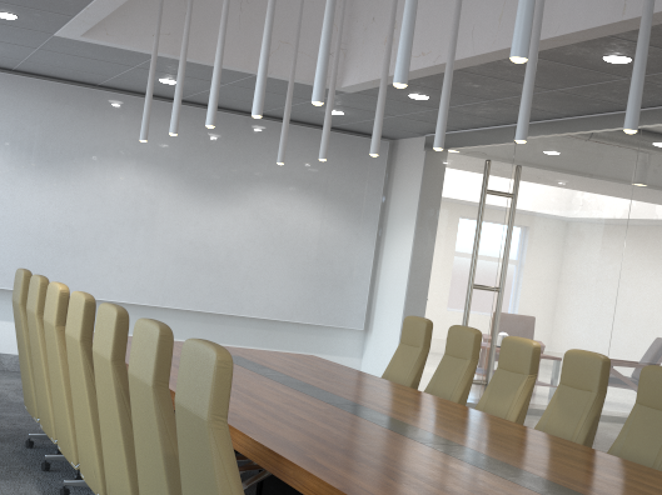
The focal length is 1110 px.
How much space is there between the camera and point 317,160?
14.2 metres

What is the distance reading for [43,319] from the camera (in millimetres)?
7512

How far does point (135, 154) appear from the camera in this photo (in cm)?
1321

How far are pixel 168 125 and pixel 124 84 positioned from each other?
2.83ft

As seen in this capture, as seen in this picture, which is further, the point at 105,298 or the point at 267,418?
the point at 105,298

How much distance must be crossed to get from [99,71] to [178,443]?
8.41 m

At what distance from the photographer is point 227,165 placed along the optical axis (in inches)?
538

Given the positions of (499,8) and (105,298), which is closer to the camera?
(499,8)

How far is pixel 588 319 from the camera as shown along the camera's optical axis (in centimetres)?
1050

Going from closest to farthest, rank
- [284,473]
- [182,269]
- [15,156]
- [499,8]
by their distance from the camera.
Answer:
[284,473]
[499,8]
[15,156]
[182,269]

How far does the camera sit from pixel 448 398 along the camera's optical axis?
8932 millimetres

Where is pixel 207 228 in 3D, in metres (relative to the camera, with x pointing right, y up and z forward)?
(-1.53, 0.24, 13.60)

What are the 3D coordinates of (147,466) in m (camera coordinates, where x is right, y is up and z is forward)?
(-0.81, -0.97, 4.83)

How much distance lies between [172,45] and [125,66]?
130 cm

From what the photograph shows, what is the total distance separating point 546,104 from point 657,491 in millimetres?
5846

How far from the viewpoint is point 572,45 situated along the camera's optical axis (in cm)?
801

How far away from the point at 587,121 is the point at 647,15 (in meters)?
5.12

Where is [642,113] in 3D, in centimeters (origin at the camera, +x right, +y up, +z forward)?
(276, 119, 1018)

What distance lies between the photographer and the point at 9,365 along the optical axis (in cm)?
1288

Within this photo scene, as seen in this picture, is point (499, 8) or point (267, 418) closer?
point (267, 418)

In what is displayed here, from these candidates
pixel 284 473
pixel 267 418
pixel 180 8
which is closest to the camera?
pixel 284 473

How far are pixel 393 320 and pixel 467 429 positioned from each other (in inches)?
295

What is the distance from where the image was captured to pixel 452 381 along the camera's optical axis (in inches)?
354
